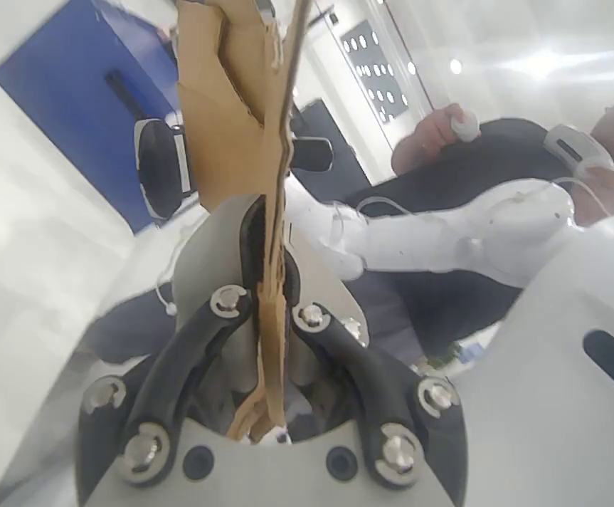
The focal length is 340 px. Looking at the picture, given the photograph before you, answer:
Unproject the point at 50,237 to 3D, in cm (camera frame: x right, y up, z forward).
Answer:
(-35.4, 2.0, 43.4)

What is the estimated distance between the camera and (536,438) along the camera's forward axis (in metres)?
0.30

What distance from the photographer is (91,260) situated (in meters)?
0.49

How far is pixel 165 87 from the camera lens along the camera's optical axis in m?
0.78

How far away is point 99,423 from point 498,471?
0.36 meters

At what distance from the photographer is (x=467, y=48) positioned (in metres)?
5.19

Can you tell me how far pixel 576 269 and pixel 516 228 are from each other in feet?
0.45

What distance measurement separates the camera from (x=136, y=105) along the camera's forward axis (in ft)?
1.89

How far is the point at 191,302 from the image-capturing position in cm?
10.3

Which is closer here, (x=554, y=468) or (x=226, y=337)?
(x=226, y=337)

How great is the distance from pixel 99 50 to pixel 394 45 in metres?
6.96

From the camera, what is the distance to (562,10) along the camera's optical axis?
148.87 inches

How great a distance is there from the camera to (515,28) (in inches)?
172.45

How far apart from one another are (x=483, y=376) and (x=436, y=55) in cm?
678.2

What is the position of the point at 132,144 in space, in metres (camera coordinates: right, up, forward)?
(-0.328, 0.204, 0.601)

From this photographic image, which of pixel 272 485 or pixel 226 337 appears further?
pixel 226 337

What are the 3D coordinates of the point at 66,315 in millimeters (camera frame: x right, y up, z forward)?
(-299, -78, 399)

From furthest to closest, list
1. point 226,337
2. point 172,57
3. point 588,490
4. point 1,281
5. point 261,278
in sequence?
point 172,57
point 1,281
point 588,490
point 261,278
point 226,337

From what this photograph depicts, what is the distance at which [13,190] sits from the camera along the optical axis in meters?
0.41

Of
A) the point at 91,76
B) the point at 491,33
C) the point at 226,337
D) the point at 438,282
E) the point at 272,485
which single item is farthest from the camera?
the point at 491,33

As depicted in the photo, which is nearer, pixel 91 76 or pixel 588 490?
pixel 588 490

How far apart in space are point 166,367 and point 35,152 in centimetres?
60.0

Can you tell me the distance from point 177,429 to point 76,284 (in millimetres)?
474
